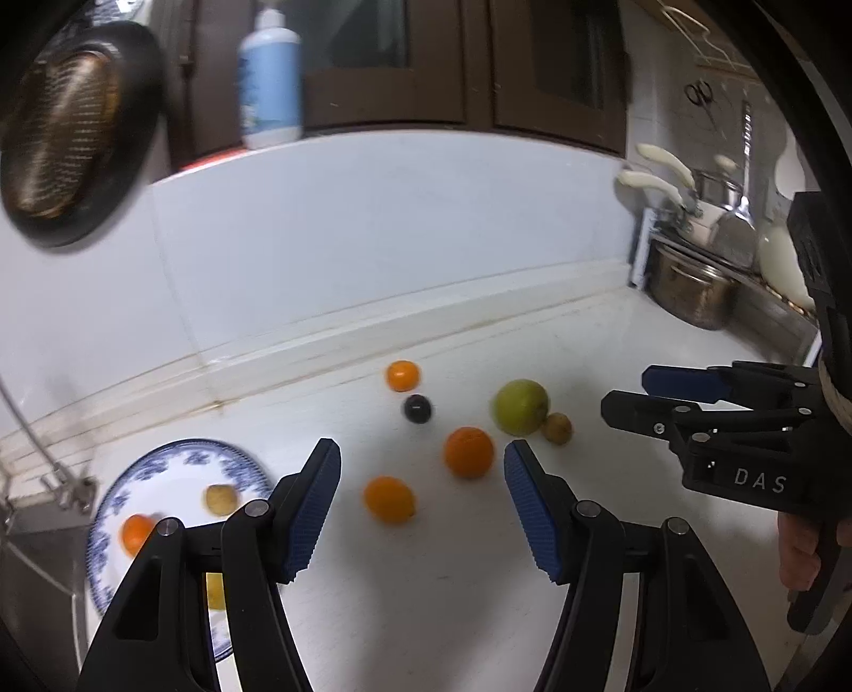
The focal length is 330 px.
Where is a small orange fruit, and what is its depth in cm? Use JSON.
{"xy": [468, 450], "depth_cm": 23.1}
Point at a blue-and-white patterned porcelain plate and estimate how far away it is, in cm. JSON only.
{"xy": [164, 484], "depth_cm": 21.9}
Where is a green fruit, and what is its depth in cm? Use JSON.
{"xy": [522, 402], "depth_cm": 25.4}
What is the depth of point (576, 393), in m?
0.317
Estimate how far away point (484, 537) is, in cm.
20.2
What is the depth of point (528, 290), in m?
0.432
